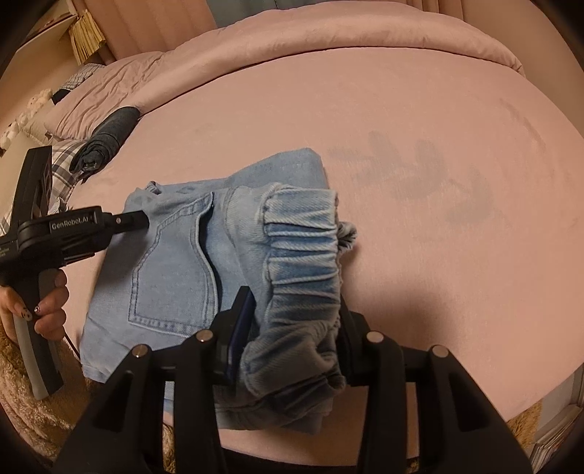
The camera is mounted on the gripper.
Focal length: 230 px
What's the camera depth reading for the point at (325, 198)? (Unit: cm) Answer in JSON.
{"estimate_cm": 9.9}
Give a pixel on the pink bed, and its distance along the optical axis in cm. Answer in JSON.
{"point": [420, 120], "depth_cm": 20.1}
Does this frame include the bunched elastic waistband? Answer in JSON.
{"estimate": true}
